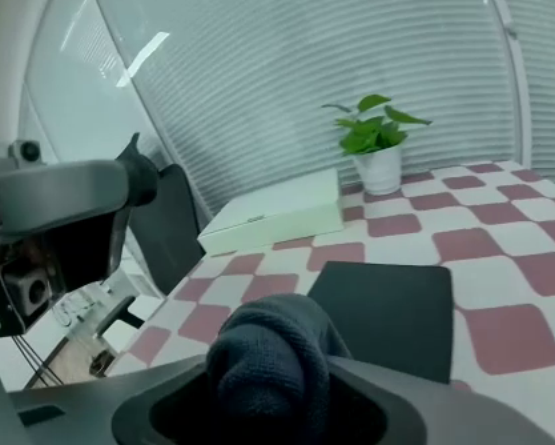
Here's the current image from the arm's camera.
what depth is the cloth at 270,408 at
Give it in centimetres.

5.4 centimetres.

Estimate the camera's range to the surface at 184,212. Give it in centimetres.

63.5 centimetres.

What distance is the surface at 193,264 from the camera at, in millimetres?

692 millimetres.

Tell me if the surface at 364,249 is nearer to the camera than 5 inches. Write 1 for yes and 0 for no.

0

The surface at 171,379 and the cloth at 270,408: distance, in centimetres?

4.2 centimetres.

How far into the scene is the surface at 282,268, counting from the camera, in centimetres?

31.3 centimetres.

